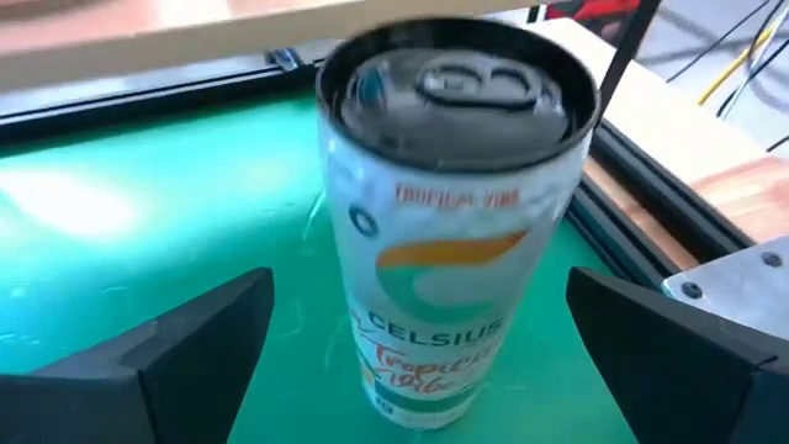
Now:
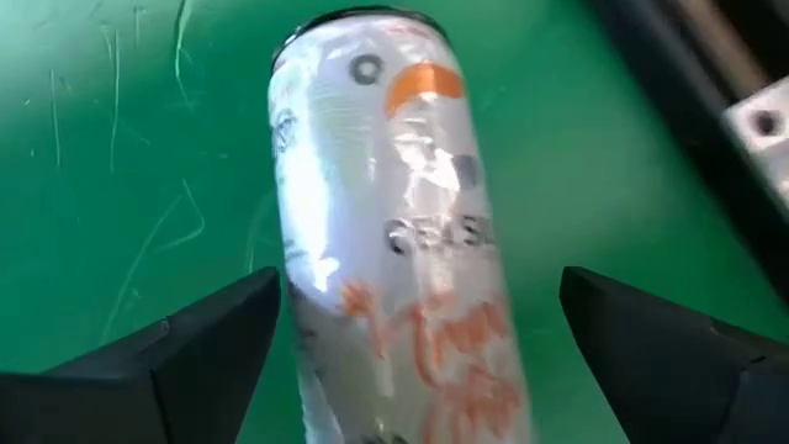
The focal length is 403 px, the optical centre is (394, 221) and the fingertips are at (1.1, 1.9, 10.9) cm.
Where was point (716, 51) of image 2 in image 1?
[661, 255]
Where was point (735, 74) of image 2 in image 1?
[672, 266]
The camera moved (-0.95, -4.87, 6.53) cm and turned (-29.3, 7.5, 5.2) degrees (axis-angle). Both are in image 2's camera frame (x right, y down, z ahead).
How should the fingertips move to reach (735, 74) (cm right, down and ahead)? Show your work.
Same point in image 1: (672, 266)
Lens distortion: small
Without the rotation = (672, 266) rotated by (29.3, -7.5, -5.2) degrees = (614, 31)
Parallax in x = 614 - 735 = -121 px
Pixels from centre = 614 - 394 = 220 px
Depth = (focal length * move right - pixels from centre * move ahead) / parallax = (403 * (-0.95) - 220 * 6.53) / (-121) = (-382.85 - 1436.6) / (-121) = -1819.45 / (-121) = 15.0 cm
Right of the camera ~ 12.9 cm
Down from the camera ~ -5.5 cm
From the fingertips = (right, down, depth) - fingertips = (12.9, -5.5, 15.0) - (1.1, 1.9, 10.9) = (11.8, -7.4, 4.1) cm
Between the fingers? no
